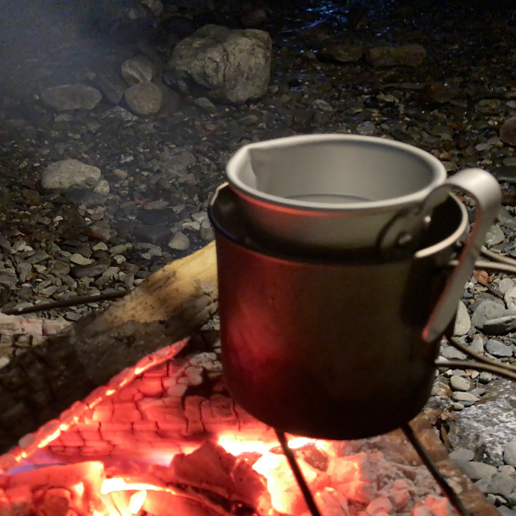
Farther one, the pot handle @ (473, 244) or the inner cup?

The inner cup.

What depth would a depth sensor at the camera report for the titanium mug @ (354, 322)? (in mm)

310 mm.

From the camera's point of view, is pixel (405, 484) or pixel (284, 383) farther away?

Pixel (405, 484).

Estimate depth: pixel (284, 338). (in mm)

322 mm.

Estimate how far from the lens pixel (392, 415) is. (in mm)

340 mm.

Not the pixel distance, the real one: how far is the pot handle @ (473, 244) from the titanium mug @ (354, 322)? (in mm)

49 mm.

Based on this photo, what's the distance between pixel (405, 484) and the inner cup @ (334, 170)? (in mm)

148 mm.

